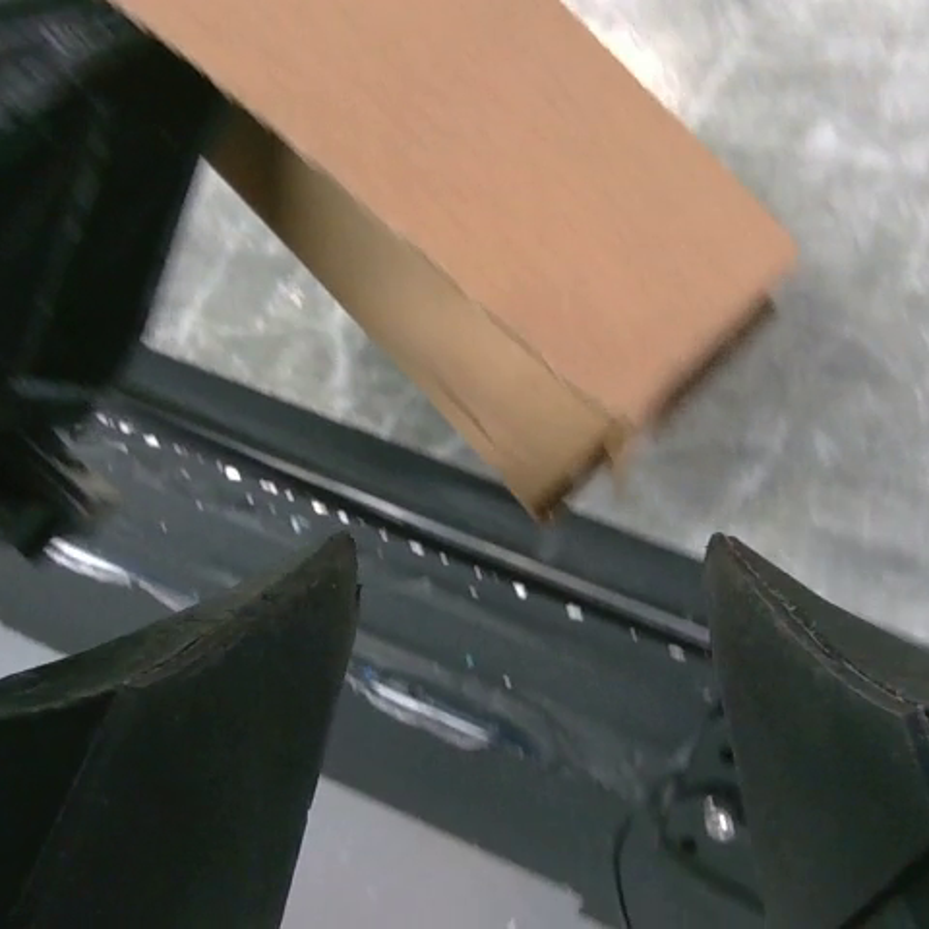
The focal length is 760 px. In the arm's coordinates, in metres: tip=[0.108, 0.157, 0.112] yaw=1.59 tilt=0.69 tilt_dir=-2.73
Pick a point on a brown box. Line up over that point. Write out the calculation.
Brown box: pixel (513, 217)
Going straight down, the gripper lands at: (640, 442)
Error right in the picture ≈ 0.009 m, after correcting for the viewing angle (in raw pixels, the point is left of the landing spot)
Error up in the picture ≈ 0.061 m
Picture right, in the arm's axes = (cos(yaw), sin(yaw)) = (cos(1.59), sin(1.59)) = (-0.019, 1.000)
Picture up, in the arm's axes = (-sin(yaw), cos(yaw)) = (-1.000, -0.019)
Move = error right × picture right + error up × picture up = 0.009 × (-0.019, 1.000) + 0.061 × (-1.000, -0.019) = (-0.061, 0.008) m
Target = tip + move = (0.108, 0.157) + (-0.061, 0.008) = (0.047, 0.165) m
Length of the move = √((-0.061)² + 0.008²) = 0.062 m
Already lined up (within 0.02 m)? 0.062 ≥ 0.02, so no
